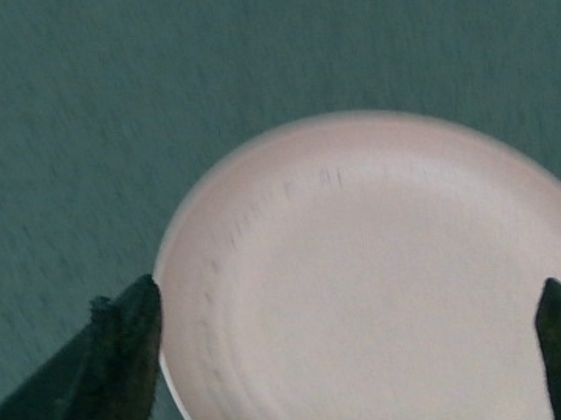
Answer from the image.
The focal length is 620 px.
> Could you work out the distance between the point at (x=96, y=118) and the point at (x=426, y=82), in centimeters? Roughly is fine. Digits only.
23
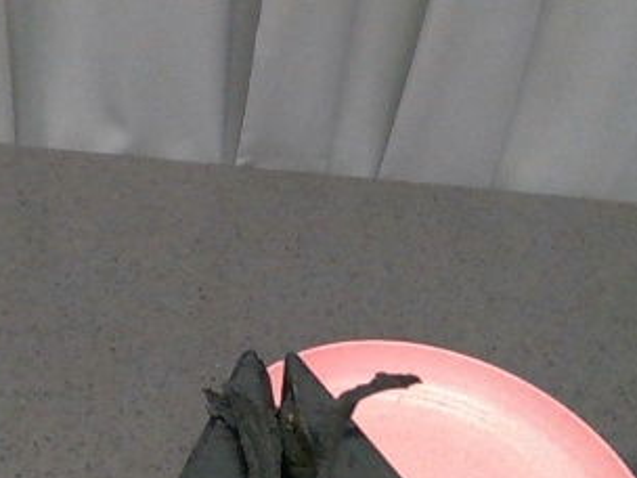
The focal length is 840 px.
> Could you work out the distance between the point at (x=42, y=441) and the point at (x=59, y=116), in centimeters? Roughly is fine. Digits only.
36
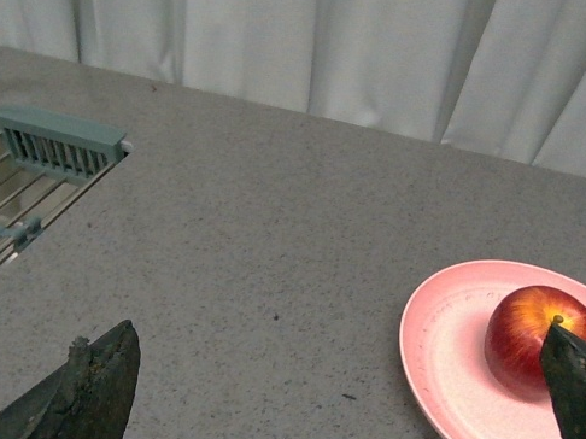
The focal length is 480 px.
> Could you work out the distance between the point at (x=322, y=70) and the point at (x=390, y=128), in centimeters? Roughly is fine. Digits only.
13
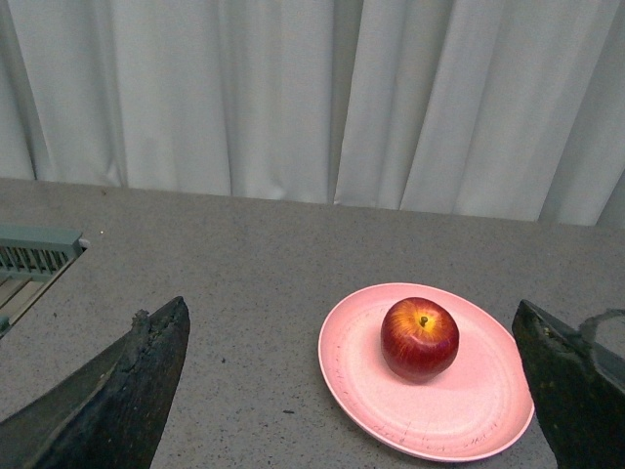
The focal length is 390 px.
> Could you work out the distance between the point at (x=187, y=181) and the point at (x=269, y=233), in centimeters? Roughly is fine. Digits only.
22
